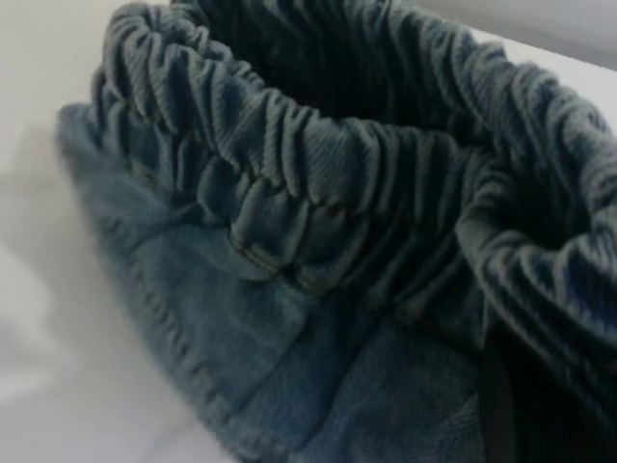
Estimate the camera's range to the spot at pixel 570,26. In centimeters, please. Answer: About 74 cm.
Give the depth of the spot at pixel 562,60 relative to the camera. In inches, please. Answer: About 27 in.
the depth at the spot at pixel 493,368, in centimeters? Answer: About 12 cm.
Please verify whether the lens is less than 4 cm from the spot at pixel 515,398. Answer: No.
